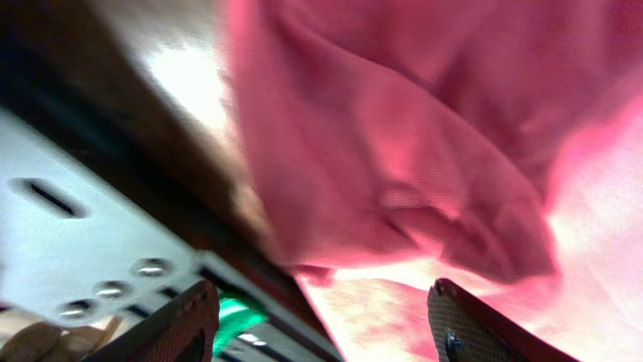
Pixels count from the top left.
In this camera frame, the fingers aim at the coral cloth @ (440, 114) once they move up.
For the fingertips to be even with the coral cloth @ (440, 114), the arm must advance 4.1 cm.
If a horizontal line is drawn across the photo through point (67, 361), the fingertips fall above it.
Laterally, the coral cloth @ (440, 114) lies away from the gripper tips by 4.1 cm to the right.
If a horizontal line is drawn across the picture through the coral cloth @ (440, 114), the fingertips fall below it.
